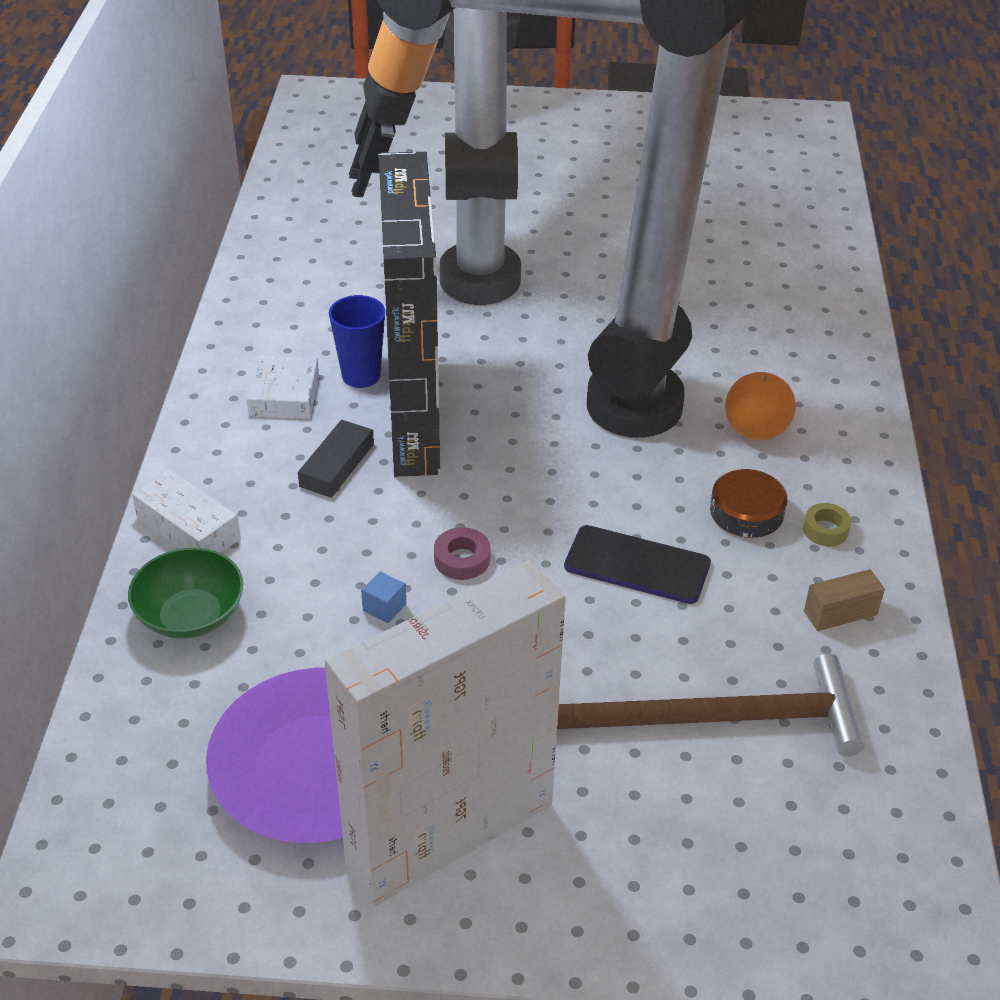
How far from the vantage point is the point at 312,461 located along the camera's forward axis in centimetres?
174.7

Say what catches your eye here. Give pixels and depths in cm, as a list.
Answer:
- box (185, 514): 166.1 cm
- hammer (734, 709): 149.6 cm

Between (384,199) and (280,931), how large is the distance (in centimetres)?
77.2

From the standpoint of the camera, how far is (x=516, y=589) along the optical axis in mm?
1237

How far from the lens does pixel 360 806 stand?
1260 mm

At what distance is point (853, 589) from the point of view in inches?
62.59

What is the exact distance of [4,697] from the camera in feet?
5.363

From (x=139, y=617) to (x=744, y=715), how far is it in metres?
0.625

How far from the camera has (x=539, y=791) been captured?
140.7 cm

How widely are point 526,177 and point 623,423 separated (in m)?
0.594

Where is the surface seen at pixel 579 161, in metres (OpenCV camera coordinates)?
(0.120, -0.512, 2.275)

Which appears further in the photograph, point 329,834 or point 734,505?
point 734,505

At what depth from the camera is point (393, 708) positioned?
1.185m

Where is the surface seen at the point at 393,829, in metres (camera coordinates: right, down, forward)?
(-0.092, 0.284, 1.295)

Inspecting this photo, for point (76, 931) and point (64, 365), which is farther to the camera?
point (64, 365)

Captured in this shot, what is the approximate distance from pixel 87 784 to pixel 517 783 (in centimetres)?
42.0

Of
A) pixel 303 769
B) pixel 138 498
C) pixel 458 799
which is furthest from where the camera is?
pixel 138 498

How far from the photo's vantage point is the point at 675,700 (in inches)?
59.10
